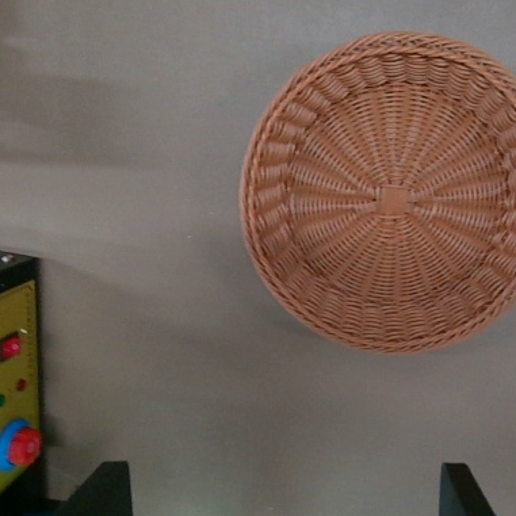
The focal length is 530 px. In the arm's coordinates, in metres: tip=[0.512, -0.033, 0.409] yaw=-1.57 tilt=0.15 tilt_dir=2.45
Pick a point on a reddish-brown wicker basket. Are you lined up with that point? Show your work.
Reddish-brown wicker basket: pixel (401, 179)
Going straight down, the gripper lands at: (350, 247)
Error right in the image ≈ 0.050 m
Error up in the image ≈ 0.069 m
Image right, in the arm's axes = (cos(yaw), sin(yaw)) = (cos(-1.57), sin(-1.57)) = (0.001, -1.000)
Image up, in the arm's axes = (-sin(yaw), cos(yaw)) = (1.000, 0.001)
Move = error right × image right + error up × image up = 0.050 × (0.001, -1.000) + 0.069 × (1.000, 0.001) = (0.069, -0.050) m
Goal = tip + move = (0.512, -0.033) + (0.069, -0.050) = (0.581, -0.083) m
Distance to move = √(0.069² + (-0.050)²) = 0.085 m
Lined up (within 0.02 m)? 0.085 ≥ 0.02, so no
